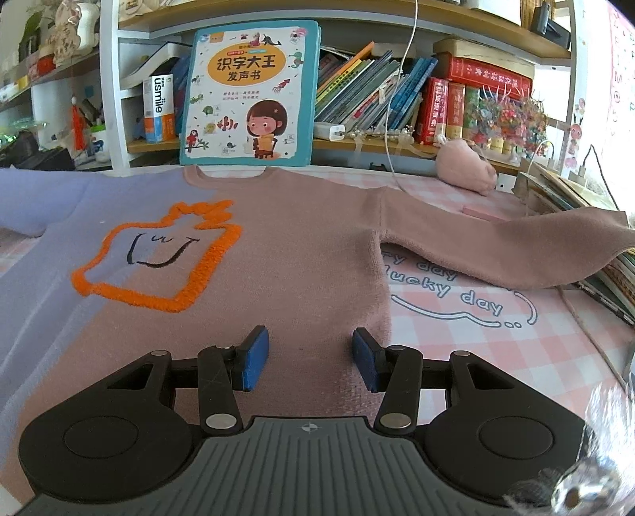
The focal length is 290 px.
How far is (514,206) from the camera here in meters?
0.386

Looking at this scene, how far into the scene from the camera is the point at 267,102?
451 mm

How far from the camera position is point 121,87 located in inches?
17.91

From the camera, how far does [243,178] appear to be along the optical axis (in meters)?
0.388

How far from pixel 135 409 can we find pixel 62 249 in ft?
0.932

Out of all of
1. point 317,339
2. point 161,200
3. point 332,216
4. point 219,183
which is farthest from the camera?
point 219,183

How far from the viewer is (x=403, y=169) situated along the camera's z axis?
1.609ft

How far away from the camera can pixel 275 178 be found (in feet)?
1.226

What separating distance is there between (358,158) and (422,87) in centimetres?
20.7

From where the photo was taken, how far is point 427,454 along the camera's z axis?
0.046m

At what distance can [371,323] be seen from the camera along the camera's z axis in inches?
6.42

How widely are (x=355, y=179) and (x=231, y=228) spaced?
233 mm

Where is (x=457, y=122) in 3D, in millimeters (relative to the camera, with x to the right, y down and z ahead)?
(325, -304, 528)

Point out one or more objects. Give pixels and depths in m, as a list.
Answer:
- pink checked counter (516, 349): 0.162 m
- orange outlined face motif (170, 257): 0.227 m

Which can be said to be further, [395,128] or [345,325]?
[395,128]

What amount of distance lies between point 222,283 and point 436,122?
516mm

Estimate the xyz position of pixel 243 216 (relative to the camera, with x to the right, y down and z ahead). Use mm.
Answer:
(-62, -46, 286)

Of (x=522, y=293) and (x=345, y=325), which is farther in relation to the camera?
(x=522, y=293)
